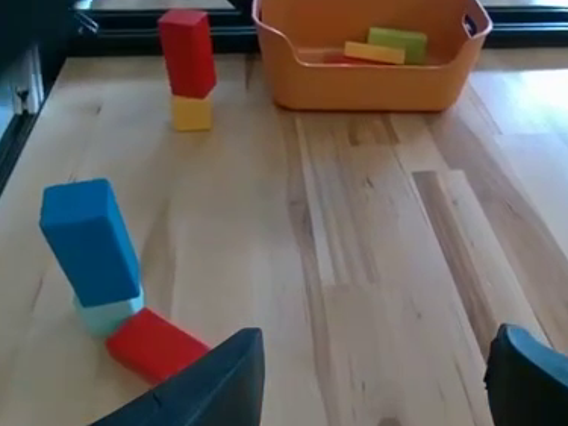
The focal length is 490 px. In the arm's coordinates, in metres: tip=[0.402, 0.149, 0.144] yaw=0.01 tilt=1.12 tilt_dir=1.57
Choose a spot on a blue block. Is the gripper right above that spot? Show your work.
Blue block: pixel (82, 222)
Where the gripper would land: below the picture
Offset right in the picture ≈ -0.124 m
Offset up in the picture ≈ 0.105 m
Picture right, in the arm's axes = (cos(yaw), sin(yaw)) = (cos(0.01), sin(0.01)) = (1.000, 0.010)
Picture up, in the arm's axes = (-sin(yaw), cos(yaw)) = (-0.010, 1.000)
Move = offset right · picture right + offset up · picture up = -0.124 · (1.000, 0.010) + 0.105 · (-0.010, 1.000) = (-0.125, 0.104) m
New position = tip + move = (0.402, 0.149) + (-0.125, 0.104) = (0.277, 0.253) m
Distance to move = √((-0.125)² + 0.104²) = 0.163 m
Lined up (within 0.02 m)? 0.163 ≥ 0.02, so no
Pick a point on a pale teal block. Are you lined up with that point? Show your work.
Pale teal block: pixel (105, 316)
Where the gripper would land: below the picture
Offset right in the picture ≈ -0.134 m
Offset up in the picture ≈ 0.103 m
Picture right, in the arm's axes = (cos(yaw), sin(yaw)) = (cos(0.01), sin(0.01)) = (1.000, 0.010)
Picture up, in the arm's axes = (-sin(yaw), cos(yaw)) = (-0.010, 1.000)
Move = offset right · picture right + offset up · picture up = -0.134 · (1.000, 0.010) + 0.103 · (-0.010, 1.000) = (-0.135, 0.102) m
New position = tip + move = (0.402, 0.149) + (-0.135, 0.102) = (0.267, 0.251) m
Distance to move = √((-0.135)² + 0.102²) = 0.169 m
Lined up (within 0.02 m)? 0.169 ≥ 0.02, so no
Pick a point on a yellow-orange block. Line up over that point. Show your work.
Yellow-orange block: pixel (190, 109)
Where the gripper would land: below the picture
Offset right in the picture ≈ -0.130 m
Offset up in the picture ≈ 0.320 m
Picture right, in the arm's axes = (cos(yaw), sin(yaw)) = (cos(0.01), sin(0.01)) = (1.000, 0.010)
Picture up, in the arm's axes = (-sin(yaw), cos(yaw)) = (-0.010, 1.000)
Move = offset right · picture right + offset up · picture up = -0.130 · (1.000, 0.010) + 0.320 · (-0.010, 1.000) = (-0.133, 0.319) m
New position = tip + move = (0.402, 0.149) + (-0.133, 0.319) = (0.269, 0.468) m
Distance to move = √((-0.133)² + 0.319²) = 0.346 m
Lined up before moving (within 0.02 m)? 0.346 ≥ 0.02, so no
